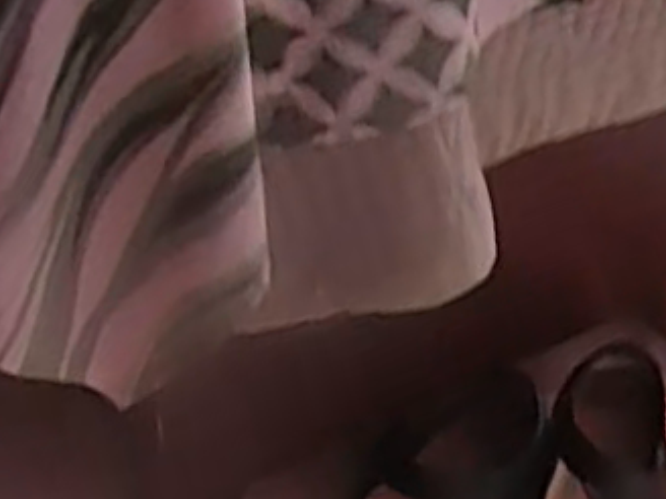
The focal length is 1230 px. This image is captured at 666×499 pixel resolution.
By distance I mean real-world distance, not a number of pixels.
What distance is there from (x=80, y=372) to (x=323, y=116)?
0.15 meters

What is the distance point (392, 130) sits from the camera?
48.1 centimetres

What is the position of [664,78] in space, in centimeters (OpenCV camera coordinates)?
(16.7, -8.6, 62.8)

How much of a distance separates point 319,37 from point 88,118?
0.294 ft

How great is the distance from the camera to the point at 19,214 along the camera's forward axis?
0.46 meters

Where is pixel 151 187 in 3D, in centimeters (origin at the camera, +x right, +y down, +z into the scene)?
(-6.8, -2.3, 46.3)

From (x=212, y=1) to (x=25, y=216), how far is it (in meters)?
0.11

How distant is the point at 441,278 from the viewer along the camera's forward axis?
0.52m

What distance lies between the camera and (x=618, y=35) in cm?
58.5

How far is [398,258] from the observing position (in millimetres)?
511

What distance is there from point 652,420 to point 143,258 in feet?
1.37

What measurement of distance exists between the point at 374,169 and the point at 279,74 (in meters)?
0.06

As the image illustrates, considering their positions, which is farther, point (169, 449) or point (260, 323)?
point (169, 449)

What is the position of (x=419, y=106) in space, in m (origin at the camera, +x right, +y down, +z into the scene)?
(0.033, -0.055, 0.476)

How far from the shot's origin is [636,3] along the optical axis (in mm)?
573

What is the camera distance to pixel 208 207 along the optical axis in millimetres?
458

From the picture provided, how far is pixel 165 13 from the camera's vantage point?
424 millimetres

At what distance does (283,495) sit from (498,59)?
1.034 feet

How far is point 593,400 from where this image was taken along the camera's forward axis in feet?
2.60
